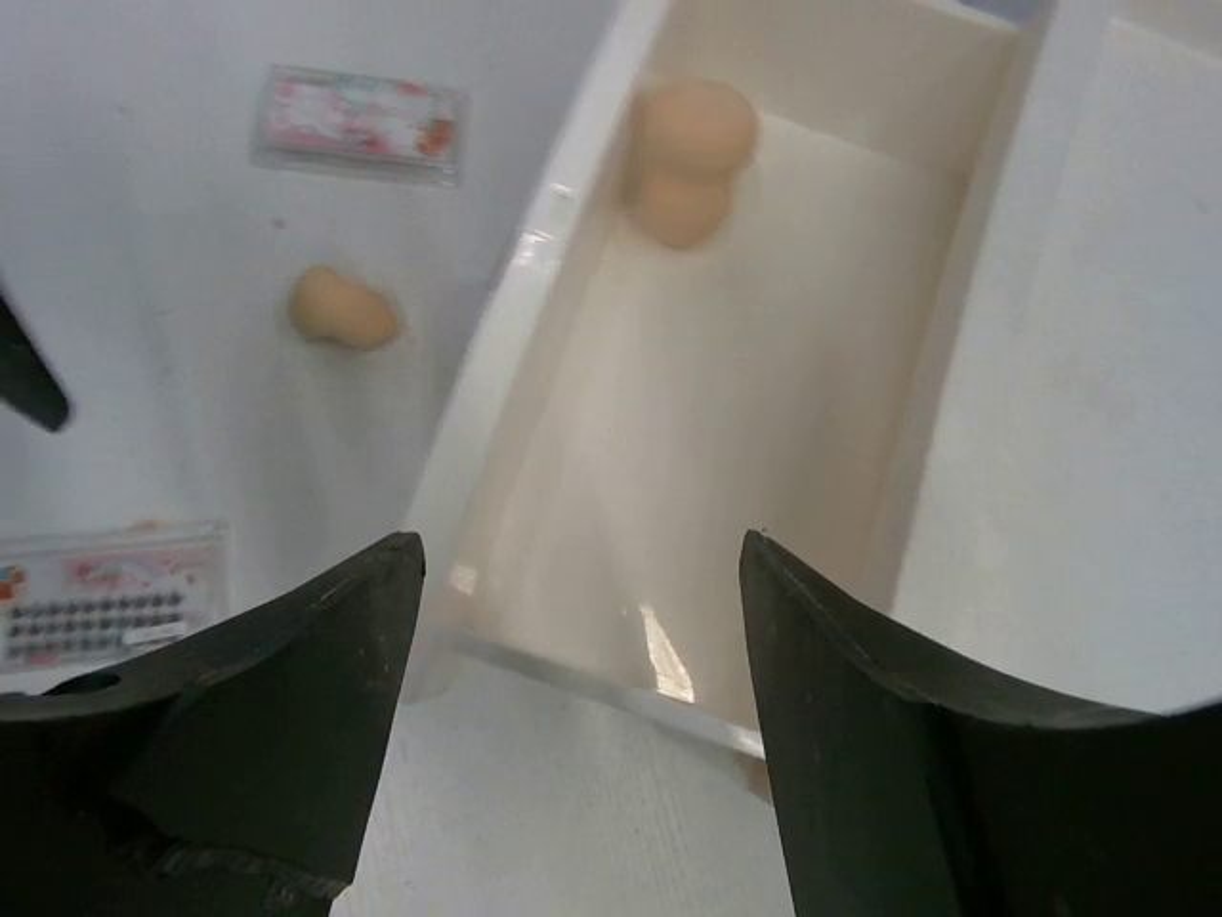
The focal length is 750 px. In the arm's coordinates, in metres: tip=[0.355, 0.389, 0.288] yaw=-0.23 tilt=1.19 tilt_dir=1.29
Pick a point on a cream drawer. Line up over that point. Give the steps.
Cream drawer: pixel (512, 402)
Where the gripper would land: (549, 613)
Gap right in the picture ≈ -0.016 m
Gap up in the picture ≈ 0.049 m
Picture right, in the arm's axes = (cos(yaw), sin(yaw)) = (cos(-0.23), sin(-0.23)) = (0.974, -0.228)
Picture up, in the arm's axes = (-sin(yaw), cos(yaw)) = (0.228, 0.974)
Move = gap right · picture right + gap up · picture up = -0.016 · (0.974, -0.228) + 0.049 · (0.228, 0.974) = (-0.004, 0.051) m
New position = tip + move = (0.355, 0.389) + (-0.004, 0.051) = (0.351, 0.440) m
Distance to move = √((-0.004)² + 0.051²) = 0.051 m
Lined up before moving (within 0.02 m)? 0.051 ≥ 0.02, so no
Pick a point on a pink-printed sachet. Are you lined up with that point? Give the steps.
Pink-printed sachet: pixel (359, 119)
Where the gripper would land: (549, 613)
Gap right in the picture ≈ -0.122 m
Gap up in the picture ≈ 0.315 m
Picture right, in the arm's axes = (cos(yaw), sin(yaw)) = (cos(-0.23), sin(-0.23)) = (0.974, -0.228)
Picture up, in the arm's axes = (-sin(yaw), cos(yaw)) = (0.228, 0.974)
Move = gap right · picture right + gap up · picture up = -0.122 · (0.974, -0.228) + 0.315 · (0.228, 0.974) = (-0.047, 0.335) m
New position = tip + move = (0.355, 0.389) + (-0.047, 0.335) = (0.308, 0.724) m
Distance to move = √((-0.047)² + 0.335²) = 0.338 m
Lined up (within 0.02 m)? 0.338 ≥ 0.02, so no
